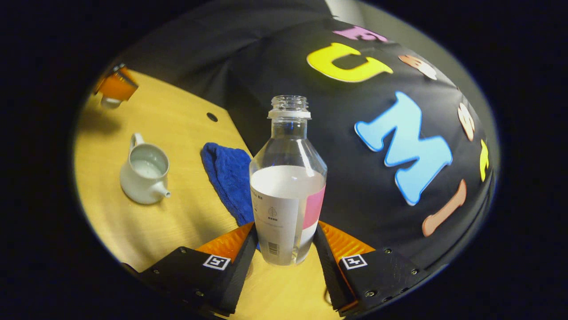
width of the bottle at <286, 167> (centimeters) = 5
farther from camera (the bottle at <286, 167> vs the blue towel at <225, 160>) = blue towel
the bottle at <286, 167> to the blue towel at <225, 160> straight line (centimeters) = 31
